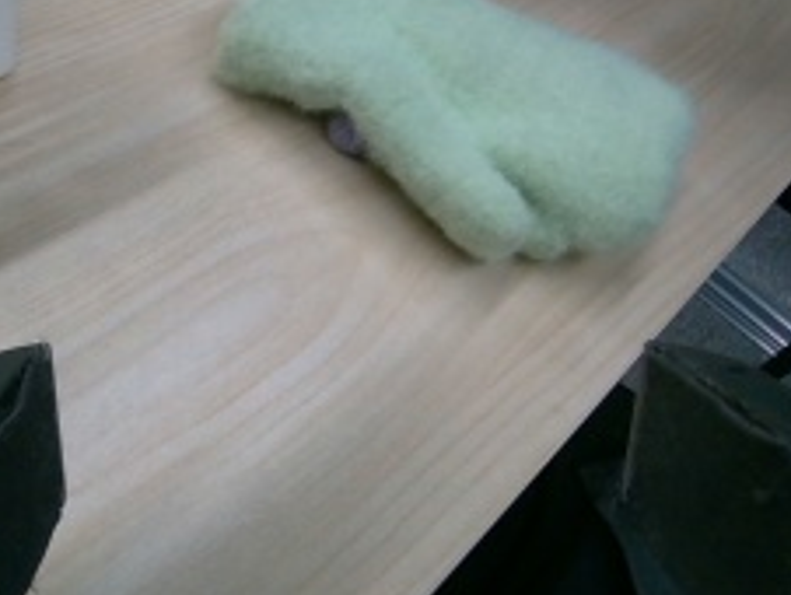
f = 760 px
Question: One statement says the green plush toy is right of the image centre; another says it is left. Which should be accepted, the first or the second?
Answer: The first

Question: With columns numbered from the left edge, is the column shift that would bring the green plush toy to the centre negative or positive?
Answer: Negative

